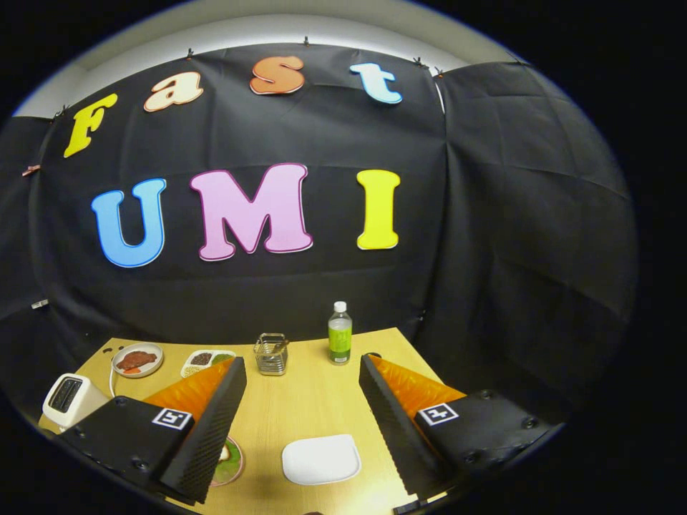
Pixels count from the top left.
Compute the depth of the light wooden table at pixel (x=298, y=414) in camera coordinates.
410 mm
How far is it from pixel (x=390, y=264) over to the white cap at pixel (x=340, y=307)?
379 mm
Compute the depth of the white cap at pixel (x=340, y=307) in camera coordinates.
583 mm
